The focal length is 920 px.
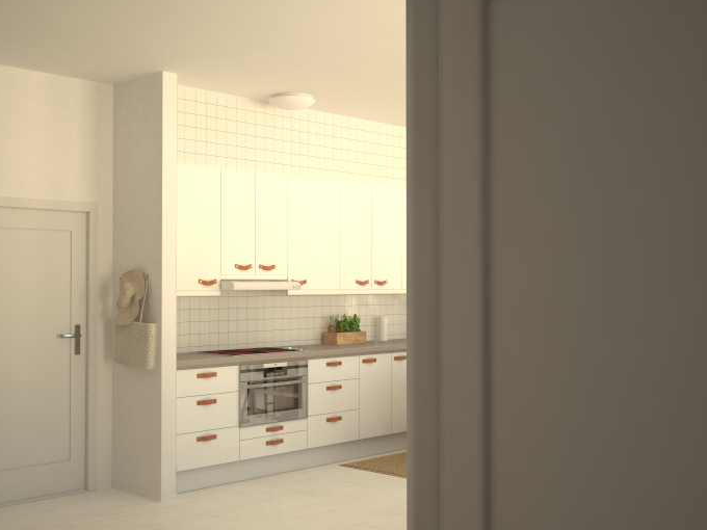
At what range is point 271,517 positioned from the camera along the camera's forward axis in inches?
227

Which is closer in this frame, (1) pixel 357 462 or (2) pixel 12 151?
(2) pixel 12 151

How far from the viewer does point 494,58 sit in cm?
120

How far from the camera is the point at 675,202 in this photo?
0.91 m

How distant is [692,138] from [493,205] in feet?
1.11

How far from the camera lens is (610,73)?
1.00 meters

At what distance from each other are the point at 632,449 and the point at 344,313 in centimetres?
739

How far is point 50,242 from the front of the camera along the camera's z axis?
628cm

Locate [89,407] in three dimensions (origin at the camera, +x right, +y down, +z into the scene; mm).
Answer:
(-1853, 1005, 6429)

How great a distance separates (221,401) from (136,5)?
117 inches

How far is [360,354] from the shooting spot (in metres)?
7.67

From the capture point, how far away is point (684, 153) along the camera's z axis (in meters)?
0.90

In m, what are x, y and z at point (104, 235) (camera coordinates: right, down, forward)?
(-1.78, -0.21, 6.55)

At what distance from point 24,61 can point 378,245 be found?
347 cm

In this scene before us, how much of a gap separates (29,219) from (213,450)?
6.72ft

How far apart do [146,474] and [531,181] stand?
18.4ft

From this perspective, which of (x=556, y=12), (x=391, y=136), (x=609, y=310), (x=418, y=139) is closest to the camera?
(x=609, y=310)

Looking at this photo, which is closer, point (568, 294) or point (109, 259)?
point (568, 294)

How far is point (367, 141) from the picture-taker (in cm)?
811

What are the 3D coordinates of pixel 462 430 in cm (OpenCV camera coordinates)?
(15, 22, 124)

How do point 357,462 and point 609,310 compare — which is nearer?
point 609,310

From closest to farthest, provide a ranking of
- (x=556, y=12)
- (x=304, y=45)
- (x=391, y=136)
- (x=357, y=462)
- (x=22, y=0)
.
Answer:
1. (x=556, y=12)
2. (x=22, y=0)
3. (x=304, y=45)
4. (x=357, y=462)
5. (x=391, y=136)

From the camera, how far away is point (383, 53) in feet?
18.9
